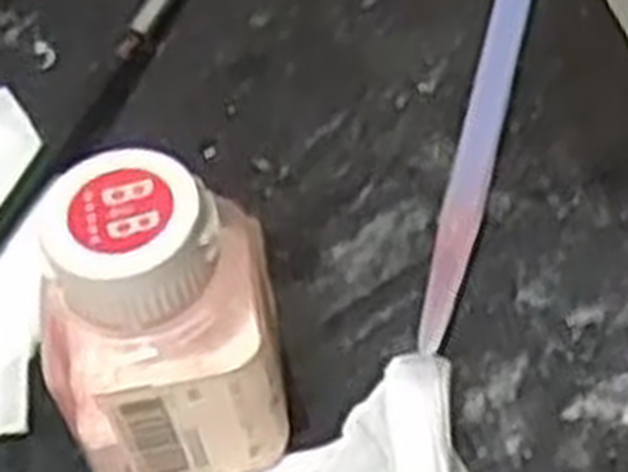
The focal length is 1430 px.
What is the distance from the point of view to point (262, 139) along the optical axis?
360mm

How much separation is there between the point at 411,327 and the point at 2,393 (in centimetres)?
8.8

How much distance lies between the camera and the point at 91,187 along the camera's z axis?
266 millimetres

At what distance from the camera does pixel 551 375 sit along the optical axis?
12.27 inches

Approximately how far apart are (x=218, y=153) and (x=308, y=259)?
41mm

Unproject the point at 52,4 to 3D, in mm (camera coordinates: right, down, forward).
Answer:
(-70, -63, 396)

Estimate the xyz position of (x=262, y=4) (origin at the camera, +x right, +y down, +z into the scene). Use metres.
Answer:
(-0.014, -0.062, 0.388)

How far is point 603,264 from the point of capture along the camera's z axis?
32.6cm

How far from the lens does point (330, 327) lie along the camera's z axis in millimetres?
327

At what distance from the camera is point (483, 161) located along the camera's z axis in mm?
345

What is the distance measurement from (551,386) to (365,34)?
0.380ft

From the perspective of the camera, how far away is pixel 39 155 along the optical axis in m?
0.358

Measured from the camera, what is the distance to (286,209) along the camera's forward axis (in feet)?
1.137

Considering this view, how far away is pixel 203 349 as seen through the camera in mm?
289

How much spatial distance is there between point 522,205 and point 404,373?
0.063 m

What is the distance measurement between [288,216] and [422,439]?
0.075 meters

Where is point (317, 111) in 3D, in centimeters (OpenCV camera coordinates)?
(0.1, -3.1, 36.4)
